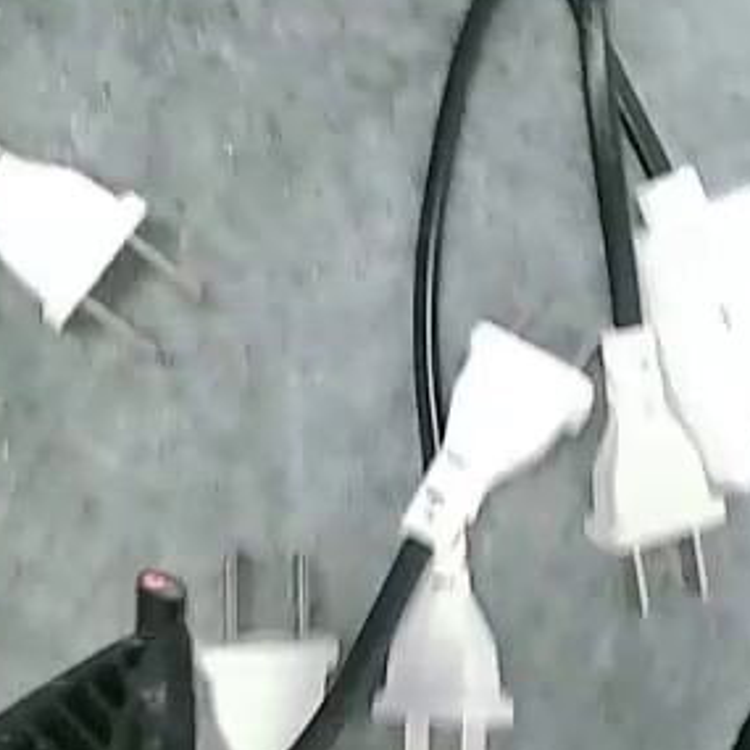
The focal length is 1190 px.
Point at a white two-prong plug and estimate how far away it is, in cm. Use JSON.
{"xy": [59, 227], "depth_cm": 21.3}
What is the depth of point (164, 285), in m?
0.224
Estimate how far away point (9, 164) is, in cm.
21.2
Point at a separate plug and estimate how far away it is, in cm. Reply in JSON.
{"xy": [656, 498], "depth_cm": 25.1}
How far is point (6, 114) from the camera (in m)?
0.217
